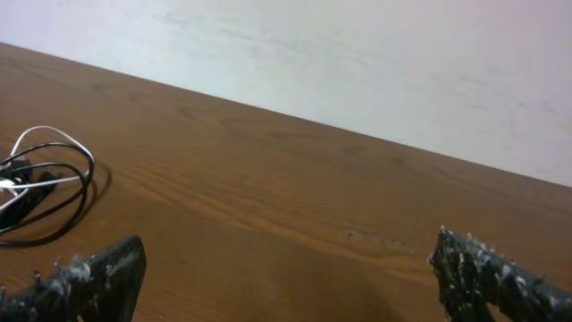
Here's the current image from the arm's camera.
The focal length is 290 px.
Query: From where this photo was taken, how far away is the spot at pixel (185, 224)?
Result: ~31.8 cm.
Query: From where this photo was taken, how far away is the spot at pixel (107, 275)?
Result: ~7.5 cm.
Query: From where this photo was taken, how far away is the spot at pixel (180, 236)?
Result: ~30.2 cm.
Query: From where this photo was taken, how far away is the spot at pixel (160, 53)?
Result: ~61.5 cm.
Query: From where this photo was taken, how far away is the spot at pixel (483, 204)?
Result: ~44.1 cm.
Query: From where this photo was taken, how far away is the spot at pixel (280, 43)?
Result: ~54.1 cm.
